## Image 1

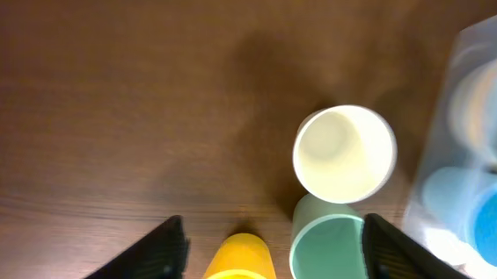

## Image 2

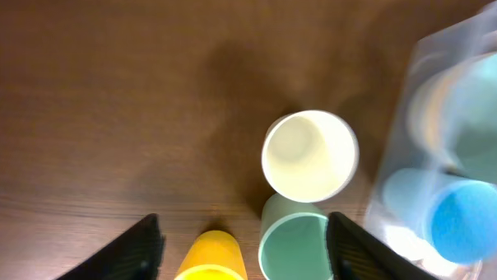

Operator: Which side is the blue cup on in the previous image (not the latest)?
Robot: right
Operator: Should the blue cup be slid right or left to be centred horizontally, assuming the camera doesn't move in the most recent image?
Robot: left
